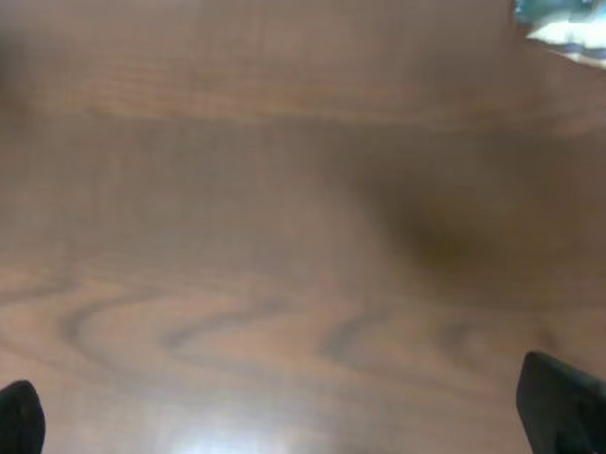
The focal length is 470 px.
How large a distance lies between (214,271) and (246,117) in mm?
159

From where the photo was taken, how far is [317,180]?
1.450ft

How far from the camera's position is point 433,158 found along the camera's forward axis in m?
0.444

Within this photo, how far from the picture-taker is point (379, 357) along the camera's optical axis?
1.268 feet

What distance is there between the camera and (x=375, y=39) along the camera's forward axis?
1.613 feet

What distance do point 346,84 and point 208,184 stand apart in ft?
0.556

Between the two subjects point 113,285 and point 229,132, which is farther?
point 229,132

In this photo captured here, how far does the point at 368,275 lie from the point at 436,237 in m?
0.068

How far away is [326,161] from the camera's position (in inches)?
17.66

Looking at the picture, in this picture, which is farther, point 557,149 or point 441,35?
point 441,35

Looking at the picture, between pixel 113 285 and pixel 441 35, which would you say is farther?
pixel 441 35

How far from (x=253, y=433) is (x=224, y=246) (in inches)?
6.30

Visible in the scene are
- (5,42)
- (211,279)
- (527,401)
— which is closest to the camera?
(527,401)

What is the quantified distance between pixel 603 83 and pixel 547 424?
0.473 meters

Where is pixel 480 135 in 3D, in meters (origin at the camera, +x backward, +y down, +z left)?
(-0.450, -0.085, -0.163)

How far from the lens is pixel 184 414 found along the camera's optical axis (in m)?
0.377

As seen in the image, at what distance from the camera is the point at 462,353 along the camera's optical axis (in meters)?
0.386

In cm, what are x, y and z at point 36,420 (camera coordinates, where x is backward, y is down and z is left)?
(-9.0, 3.9, 5.4)

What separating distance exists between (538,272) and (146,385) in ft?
1.121

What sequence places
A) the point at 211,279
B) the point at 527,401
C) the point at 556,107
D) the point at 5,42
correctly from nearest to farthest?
the point at 527,401
the point at 211,279
the point at 556,107
the point at 5,42

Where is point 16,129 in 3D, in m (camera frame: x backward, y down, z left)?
(-0.478, -0.105, 0.307)

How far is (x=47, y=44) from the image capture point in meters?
0.514

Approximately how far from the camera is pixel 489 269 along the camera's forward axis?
0.407 m
